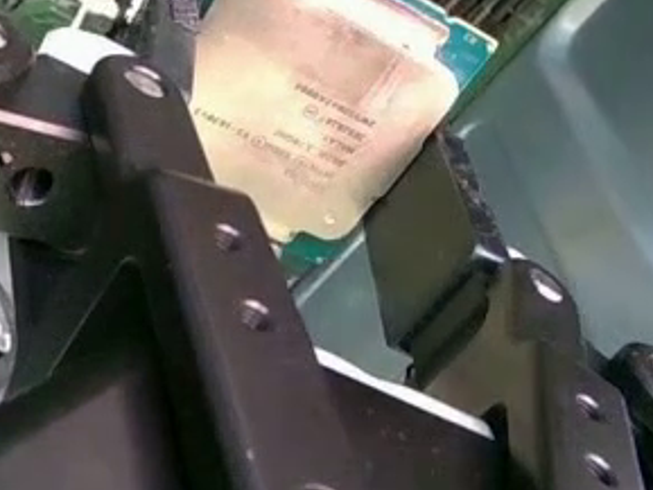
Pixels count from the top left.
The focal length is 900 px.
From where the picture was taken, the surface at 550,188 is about 24.3cm away.
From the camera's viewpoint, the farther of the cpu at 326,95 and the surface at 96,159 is the cpu at 326,95.
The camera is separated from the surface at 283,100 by 14.6cm.
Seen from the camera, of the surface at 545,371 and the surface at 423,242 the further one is the surface at 423,242.
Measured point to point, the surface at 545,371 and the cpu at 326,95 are 6.2cm apart.
